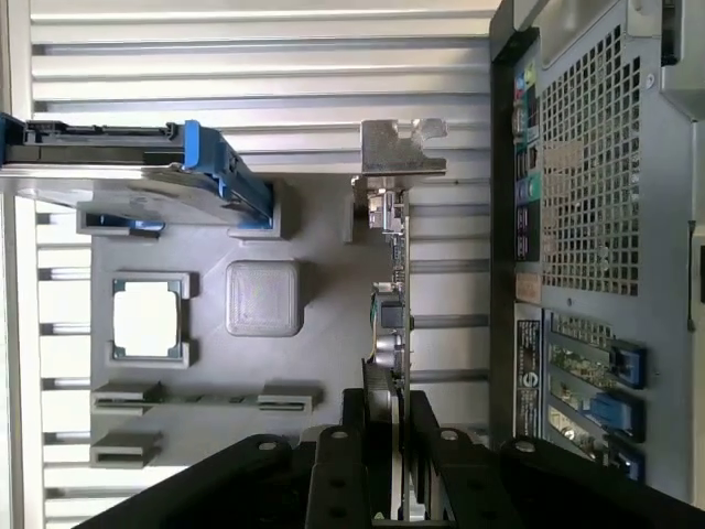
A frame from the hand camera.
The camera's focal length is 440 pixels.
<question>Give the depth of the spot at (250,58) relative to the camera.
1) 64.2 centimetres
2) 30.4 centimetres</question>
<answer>2</answer>
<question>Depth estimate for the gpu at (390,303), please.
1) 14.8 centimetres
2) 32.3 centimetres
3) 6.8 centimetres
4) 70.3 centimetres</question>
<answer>1</answer>
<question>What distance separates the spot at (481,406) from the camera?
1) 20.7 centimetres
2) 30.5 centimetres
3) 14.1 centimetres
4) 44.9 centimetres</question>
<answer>2</answer>
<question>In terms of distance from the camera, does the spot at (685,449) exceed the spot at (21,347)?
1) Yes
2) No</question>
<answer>2</answer>
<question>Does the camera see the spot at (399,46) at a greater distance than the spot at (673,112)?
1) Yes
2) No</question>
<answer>1</answer>
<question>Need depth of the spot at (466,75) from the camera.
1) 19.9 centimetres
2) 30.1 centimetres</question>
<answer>2</answer>
